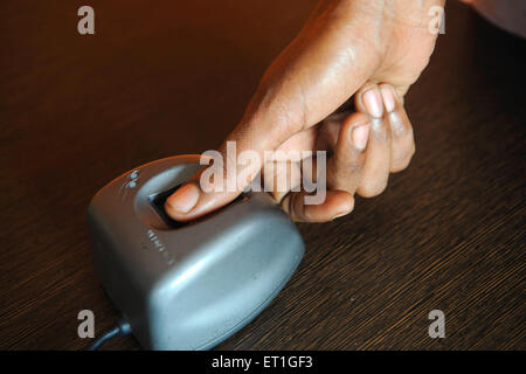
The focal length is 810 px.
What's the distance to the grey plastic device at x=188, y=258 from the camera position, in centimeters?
28.9

